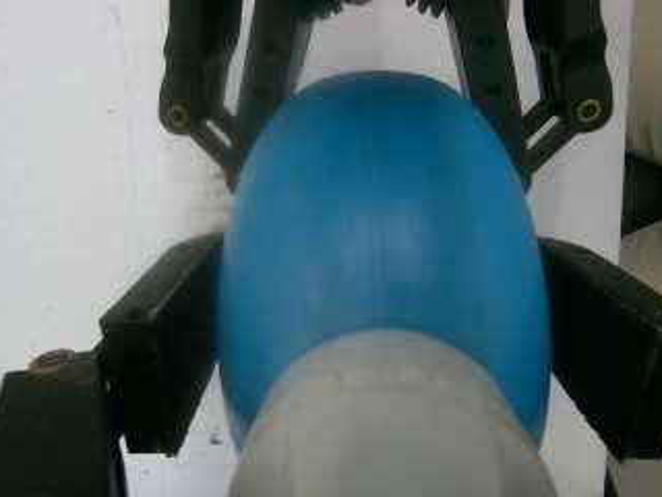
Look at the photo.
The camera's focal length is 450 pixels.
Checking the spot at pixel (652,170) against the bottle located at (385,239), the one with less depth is the bottle located at (385,239).
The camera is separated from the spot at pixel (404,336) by 6.7 cm.
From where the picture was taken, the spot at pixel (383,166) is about 7.5 cm away.
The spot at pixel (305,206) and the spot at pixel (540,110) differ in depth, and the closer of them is the spot at pixel (305,206).
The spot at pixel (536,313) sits 7.6 cm from the camera.
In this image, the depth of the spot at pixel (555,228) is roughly 26.9 cm.
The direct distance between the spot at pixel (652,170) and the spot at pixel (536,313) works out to 52.1 cm.
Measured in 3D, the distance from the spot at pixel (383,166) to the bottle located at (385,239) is 1.3 cm.
